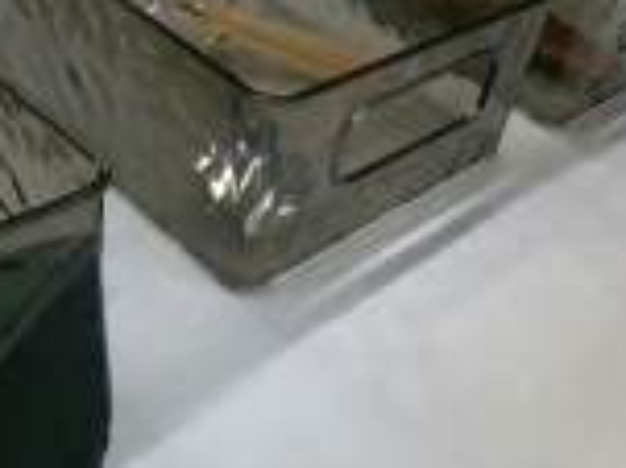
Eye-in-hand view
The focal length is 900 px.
**Question:** For this image, determine the depth of the point at [487, 147]. Measure in centimetres. Tell me briefly.
**Answer:** Maybe 36.6 cm.

**Question:** How far into the scene is the point at [213, 126], counting from the camera (centimetres)? Tell me briefly.
**Answer:** Depth: 26.5 cm.

**Question:** How far back from the lens is the point at [68, 424] (centimetres)? Answer in a sentence.
**Answer:** It's 8.9 cm away.

**Question:** How do the point at [570, 407] and the point at [449, 192] compare, which is closer to the camera? Tell me briefly.
**Answer:** The point at [570, 407], I think.

**Question:** What distance is there between the point at [213, 126] and the point at [487, 147] (centimetres)? Tell me briefly.
**Answer:** approx 14.3 cm

